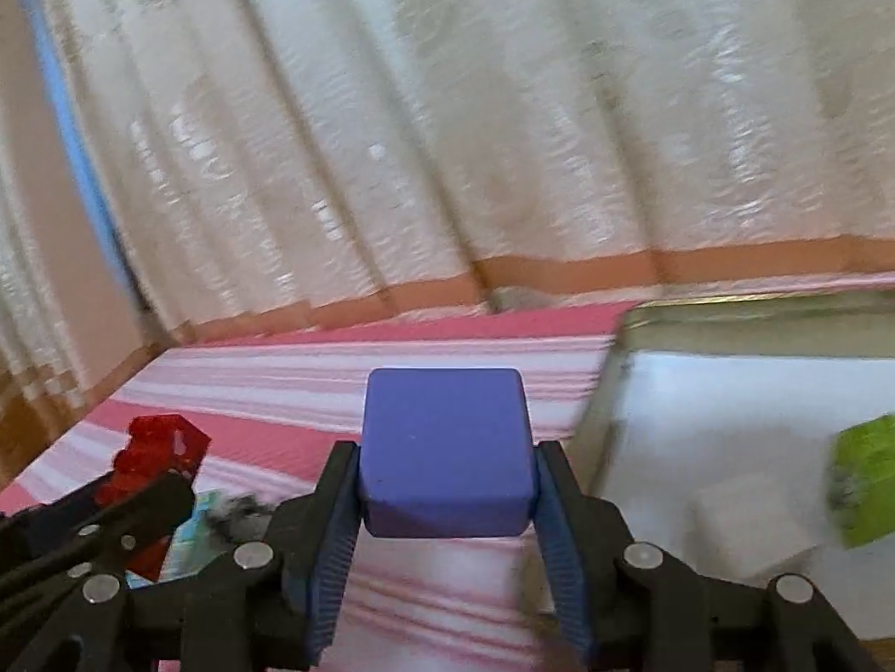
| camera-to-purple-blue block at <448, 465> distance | 0.11 metres |
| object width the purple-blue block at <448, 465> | 0.04 metres |
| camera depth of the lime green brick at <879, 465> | 0.13 metres |
